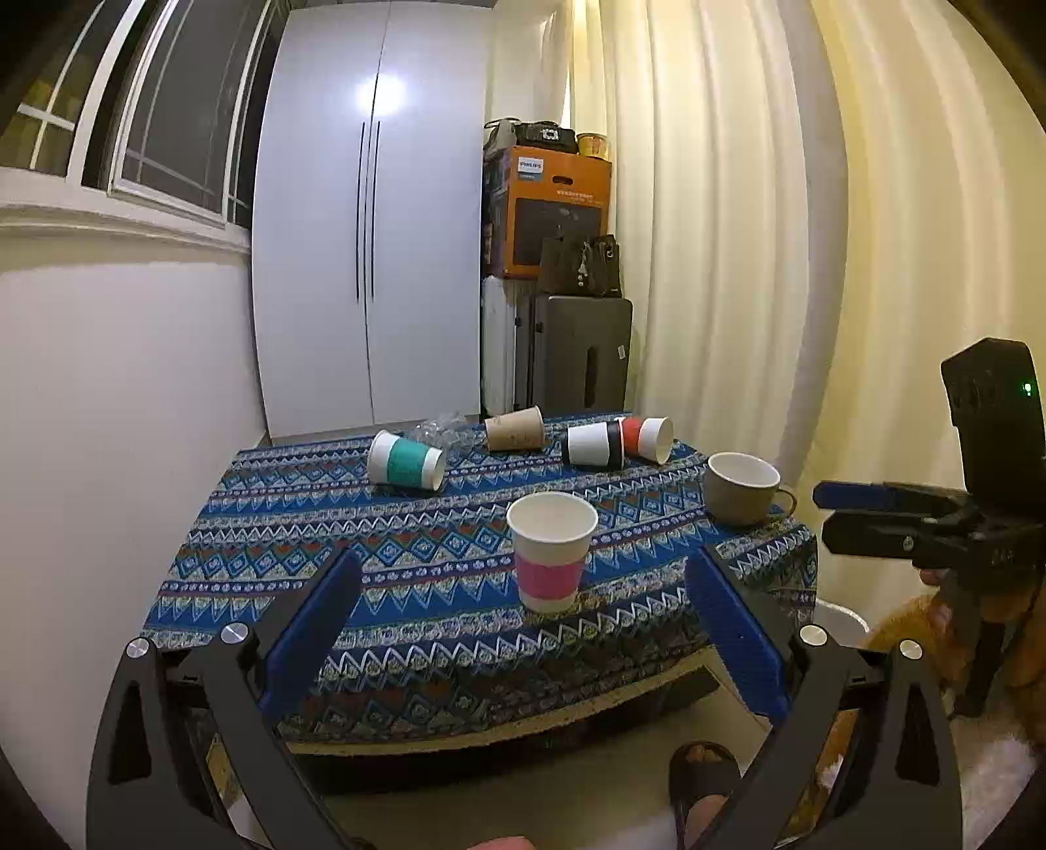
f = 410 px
Input: For someone standing behind the camera and facing the same way, is the tan mug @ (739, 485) to their left or right of the brown cup @ (521, 429)?
Output: Right.
Input: For someone opposite the camera, to bring the tan mug closer to the pink-banded paper cup @ (554, 526), should I say move it to your left or right?
Output: Right.
Input: If the camera were focused on the brown cup @ (521, 429), would switching to the pink-banded paper cup @ (554, 526) mean focusing farther away?
Output: No.
